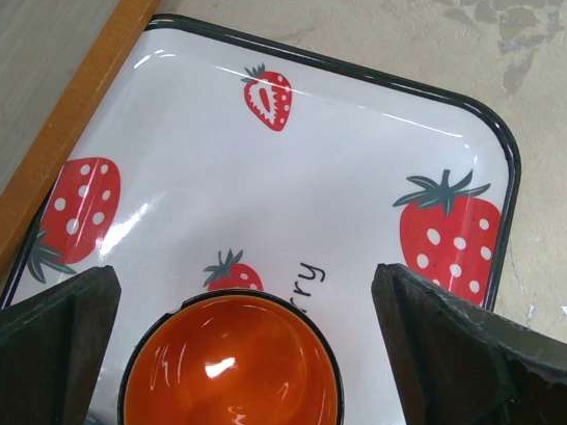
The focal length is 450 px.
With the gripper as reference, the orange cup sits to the left.
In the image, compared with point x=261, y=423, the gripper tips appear higher.
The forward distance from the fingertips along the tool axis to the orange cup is 1.3cm.
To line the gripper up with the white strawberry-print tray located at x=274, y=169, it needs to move 1.0cm to the right.
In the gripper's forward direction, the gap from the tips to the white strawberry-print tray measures 11.9cm.
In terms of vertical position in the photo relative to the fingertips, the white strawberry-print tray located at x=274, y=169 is further up.
